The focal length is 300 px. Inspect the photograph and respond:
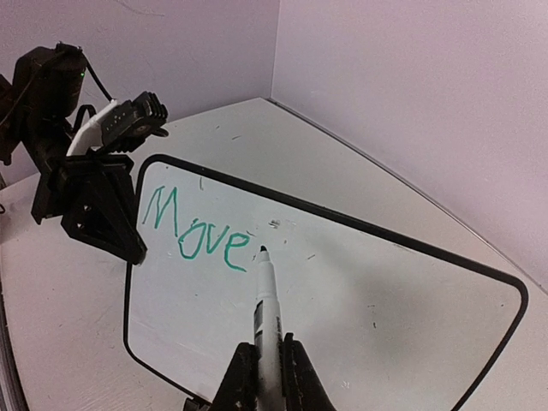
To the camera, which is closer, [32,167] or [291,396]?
[291,396]

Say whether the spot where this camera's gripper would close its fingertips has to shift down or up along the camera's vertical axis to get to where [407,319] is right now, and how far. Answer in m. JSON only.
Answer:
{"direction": "down", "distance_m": 0.020}

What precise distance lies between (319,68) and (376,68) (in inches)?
6.58

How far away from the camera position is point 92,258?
0.36 metres

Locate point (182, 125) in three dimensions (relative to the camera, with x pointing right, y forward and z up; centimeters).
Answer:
(-19.7, 65.3, 18.9)

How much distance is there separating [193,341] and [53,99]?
24.4 centimetres

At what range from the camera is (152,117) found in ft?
0.65

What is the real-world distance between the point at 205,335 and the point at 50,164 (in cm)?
18.1

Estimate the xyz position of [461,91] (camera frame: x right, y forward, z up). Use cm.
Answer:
(34.7, 42.2, 20.6)

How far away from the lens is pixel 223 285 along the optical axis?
200 mm

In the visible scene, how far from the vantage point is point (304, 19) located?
25.05 inches

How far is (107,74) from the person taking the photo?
1.697 feet

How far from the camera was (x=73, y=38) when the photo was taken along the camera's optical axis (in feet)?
1.38

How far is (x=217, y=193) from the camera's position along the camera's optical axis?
192 millimetres

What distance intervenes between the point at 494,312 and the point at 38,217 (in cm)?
34.8

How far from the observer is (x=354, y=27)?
21.41 inches

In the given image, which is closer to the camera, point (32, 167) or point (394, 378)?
point (394, 378)

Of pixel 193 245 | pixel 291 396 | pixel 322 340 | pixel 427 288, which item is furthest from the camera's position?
pixel 193 245

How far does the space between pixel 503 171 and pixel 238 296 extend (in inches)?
19.83

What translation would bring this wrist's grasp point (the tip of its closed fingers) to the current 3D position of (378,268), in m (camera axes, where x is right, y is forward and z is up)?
(0.064, 0.071, 0.014)

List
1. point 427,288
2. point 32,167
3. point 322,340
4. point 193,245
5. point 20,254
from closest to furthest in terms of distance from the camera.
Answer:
1. point 427,288
2. point 322,340
3. point 193,245
4. point 20,254
5. point 32,167

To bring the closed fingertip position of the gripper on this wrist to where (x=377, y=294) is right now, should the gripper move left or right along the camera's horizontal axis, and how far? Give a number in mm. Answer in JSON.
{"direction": "right", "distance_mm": 65}

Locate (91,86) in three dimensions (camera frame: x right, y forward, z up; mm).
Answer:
(-364, 502, 247)

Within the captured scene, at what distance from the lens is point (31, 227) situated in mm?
387

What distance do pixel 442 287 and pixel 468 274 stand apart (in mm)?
19

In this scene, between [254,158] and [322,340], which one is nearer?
[322,340]

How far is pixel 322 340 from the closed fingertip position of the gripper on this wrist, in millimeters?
102
